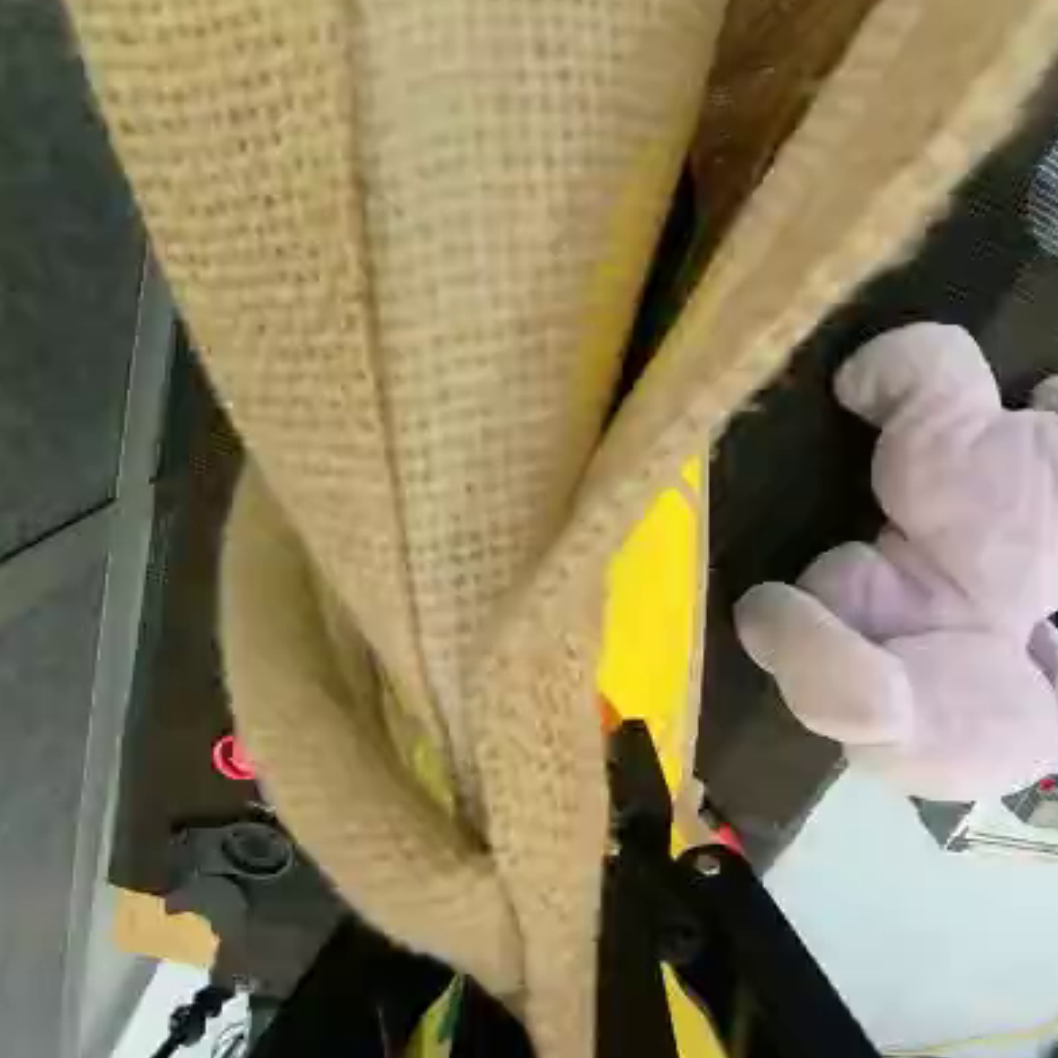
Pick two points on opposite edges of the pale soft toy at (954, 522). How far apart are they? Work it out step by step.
Physical span ≈ 23.3 cm
Opposite edges: (879, 769), (996, 389)
Span in pixels = sqrt((996 - 879)^2 + (769 - 389)^2) = 398 px
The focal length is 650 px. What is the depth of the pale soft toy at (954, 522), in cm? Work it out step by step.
Distance from the camera = focal length * physical span / span in pixels = 650 * 23.3 / 398 = 38.1 cm
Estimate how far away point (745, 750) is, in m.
0.583
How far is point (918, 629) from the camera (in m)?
0.395
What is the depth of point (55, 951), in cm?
60.6
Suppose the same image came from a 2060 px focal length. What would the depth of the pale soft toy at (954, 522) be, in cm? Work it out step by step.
Distance from the camera = focal length * physical span / span in pixels = 2060 * 23.3 / 398 = 120.6 cm
